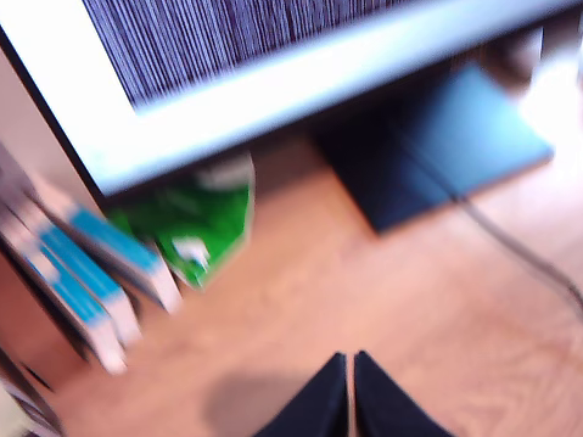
[INFO] which farther the surface at column 189, row 41 vs the surface at column 190, row 384: The surface at column 190, row 384
